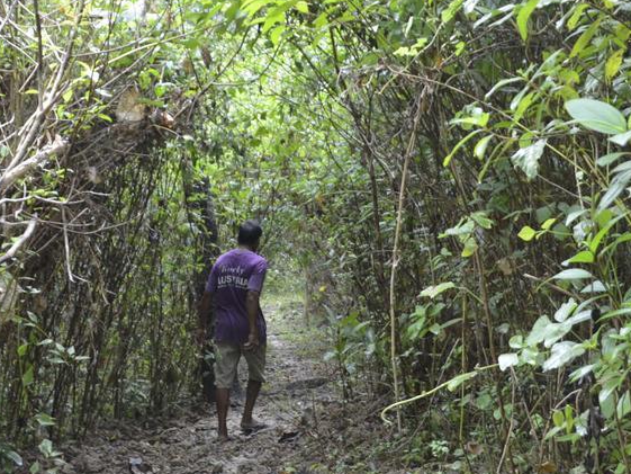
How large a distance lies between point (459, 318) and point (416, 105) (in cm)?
115

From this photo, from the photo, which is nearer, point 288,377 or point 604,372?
point 604,372

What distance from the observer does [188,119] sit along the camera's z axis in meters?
6.60

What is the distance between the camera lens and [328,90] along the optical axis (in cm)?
517

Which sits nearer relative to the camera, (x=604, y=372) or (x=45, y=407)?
(x=604, y=372)

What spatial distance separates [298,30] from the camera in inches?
188

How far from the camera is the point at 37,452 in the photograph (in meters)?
5.98

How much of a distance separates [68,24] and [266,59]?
3343 millimetres

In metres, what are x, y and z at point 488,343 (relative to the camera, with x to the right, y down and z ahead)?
(0.69, 0.42, 3.71)

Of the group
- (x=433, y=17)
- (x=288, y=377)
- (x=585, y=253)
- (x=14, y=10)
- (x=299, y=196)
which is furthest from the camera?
(x=288, y=377)

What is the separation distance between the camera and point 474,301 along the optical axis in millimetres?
3990

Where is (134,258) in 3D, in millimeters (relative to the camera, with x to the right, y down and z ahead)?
(-1397, 162, 7109)

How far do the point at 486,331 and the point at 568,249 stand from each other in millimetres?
696

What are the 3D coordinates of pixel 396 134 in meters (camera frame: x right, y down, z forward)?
(0.39, -0.49, 4.43)

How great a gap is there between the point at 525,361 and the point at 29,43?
2.89m

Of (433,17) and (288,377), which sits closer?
(433,17)

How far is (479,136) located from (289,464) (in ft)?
11.1

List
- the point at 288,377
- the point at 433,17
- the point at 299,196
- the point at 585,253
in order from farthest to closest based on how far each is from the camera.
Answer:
the point at 288,377
the point at 299,196
the point at 433,17
the point at 585,253

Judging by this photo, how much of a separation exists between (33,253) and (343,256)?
91.3 inches

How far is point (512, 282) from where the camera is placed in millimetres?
3612

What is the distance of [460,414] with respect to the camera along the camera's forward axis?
4.25m

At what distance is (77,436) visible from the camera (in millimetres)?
6700

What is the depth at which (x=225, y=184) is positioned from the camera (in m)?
8.54
